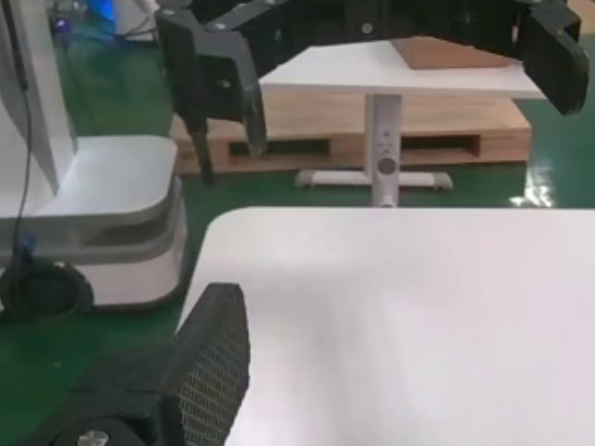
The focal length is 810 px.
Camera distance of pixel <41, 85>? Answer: It's roughly 71.1 inches from the lens.
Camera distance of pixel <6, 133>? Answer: It's roughly 67.5 inches from the lens.
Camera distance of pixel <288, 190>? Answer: It's roughly 95.1 inches from the lens.
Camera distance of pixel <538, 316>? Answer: It's roughly 29.3 inches from the lens.
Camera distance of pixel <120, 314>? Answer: It's roughly 79.4 inches from the lens.
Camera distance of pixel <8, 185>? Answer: It's roughly 70.7 inches from the lens.
